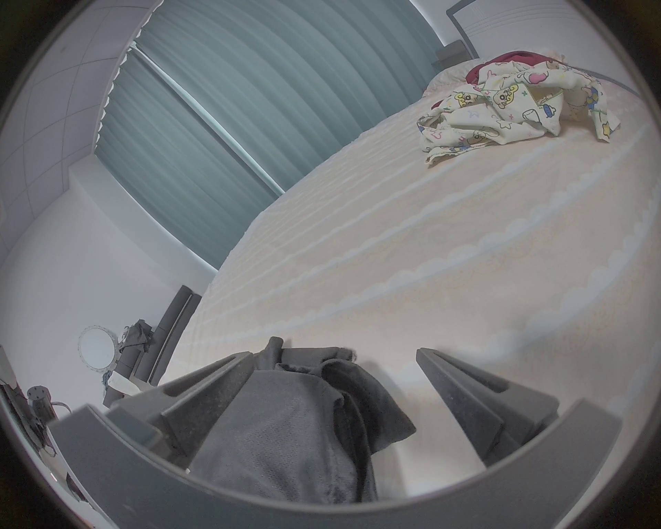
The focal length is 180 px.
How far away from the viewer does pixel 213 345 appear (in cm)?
34.3

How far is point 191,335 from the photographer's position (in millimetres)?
538

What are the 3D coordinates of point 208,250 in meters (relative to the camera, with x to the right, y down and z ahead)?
(-1.578, -0.190, 2.042)

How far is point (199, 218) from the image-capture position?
171.9cm

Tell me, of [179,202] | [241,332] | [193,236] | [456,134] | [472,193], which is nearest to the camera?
[472,193]

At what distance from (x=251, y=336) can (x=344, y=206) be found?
0.969 feet

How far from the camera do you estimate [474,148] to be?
0.189m

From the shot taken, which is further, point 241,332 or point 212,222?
point 212,222

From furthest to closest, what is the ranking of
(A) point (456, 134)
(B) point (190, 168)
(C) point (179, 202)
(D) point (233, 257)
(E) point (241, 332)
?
1. (C) point (179, 202)
2. (B) point (190, 168)
3. (D) point (233, 257)
4. (E) point (241, 332)
5. (A) point (456, 134)

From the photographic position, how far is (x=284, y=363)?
155mm

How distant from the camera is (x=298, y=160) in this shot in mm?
1324

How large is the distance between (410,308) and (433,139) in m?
0.288

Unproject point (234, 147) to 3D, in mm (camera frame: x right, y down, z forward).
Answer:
(-800, -991, 1226)

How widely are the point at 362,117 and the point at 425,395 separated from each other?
5.064 ft

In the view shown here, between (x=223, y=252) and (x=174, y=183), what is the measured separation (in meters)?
1.012

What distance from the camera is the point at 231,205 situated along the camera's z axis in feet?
5.321

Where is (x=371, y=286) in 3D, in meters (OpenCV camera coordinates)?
(0.042, 0.022, 0.176)

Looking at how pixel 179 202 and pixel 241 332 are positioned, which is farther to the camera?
pixel 179 202

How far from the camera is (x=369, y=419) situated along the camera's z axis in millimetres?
85

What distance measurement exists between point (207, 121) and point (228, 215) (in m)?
0.942

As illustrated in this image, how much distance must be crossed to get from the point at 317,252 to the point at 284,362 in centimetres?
18.2

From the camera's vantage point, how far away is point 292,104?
102.3 cm

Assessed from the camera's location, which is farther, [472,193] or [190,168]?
[190,168]
